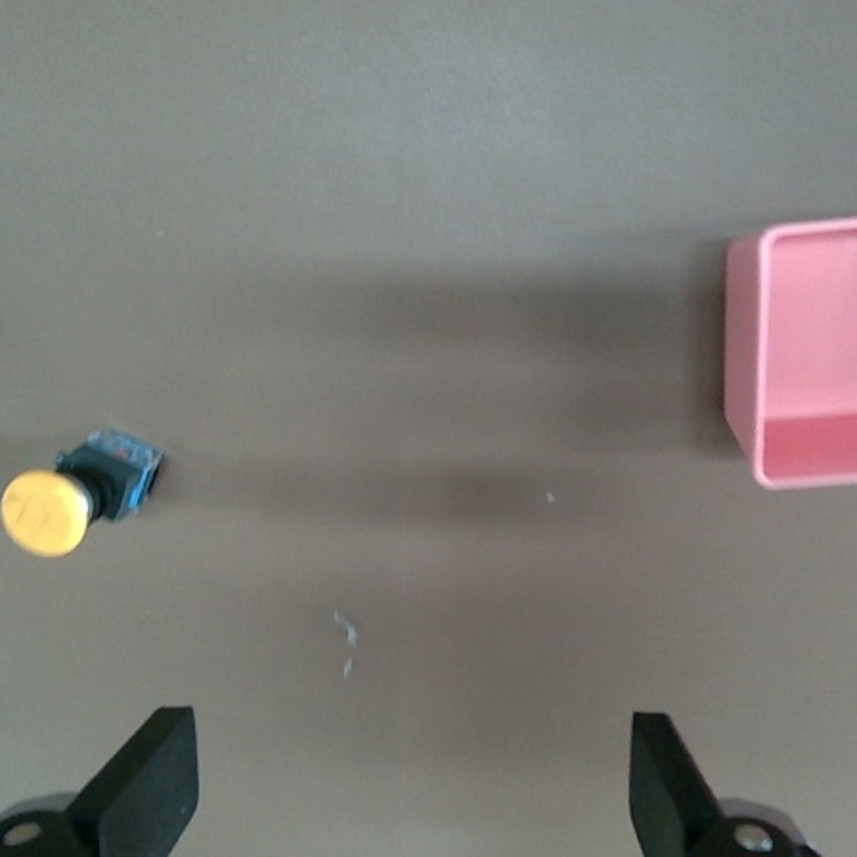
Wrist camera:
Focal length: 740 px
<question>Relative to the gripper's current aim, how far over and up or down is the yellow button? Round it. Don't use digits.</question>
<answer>seventeen centimetres left, two centimetres up</answer>
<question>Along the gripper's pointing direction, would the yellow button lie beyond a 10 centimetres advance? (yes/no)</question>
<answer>yes</answer>
